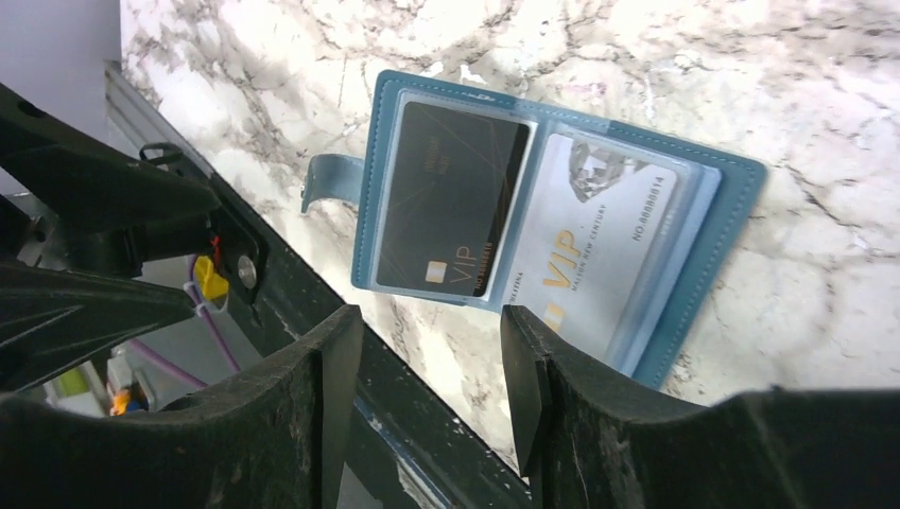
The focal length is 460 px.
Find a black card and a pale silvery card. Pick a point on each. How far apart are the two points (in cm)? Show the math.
Black card: at (461, 148), depth ≈ 19.3 cm
Pale silvery card: at (601, 193), depth ≈ 17.8 cm
Difference in the image plane ≈ 5.8 cm
Depth difference = 19.3 − 17.8 = 1.5 cm
Total distance = √(difference in the image plane² + depth difference²) = √(5.8² + 1.5²) = 6.0 cm
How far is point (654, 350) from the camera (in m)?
0.18
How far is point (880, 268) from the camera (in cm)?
14.0
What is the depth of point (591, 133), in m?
0.18
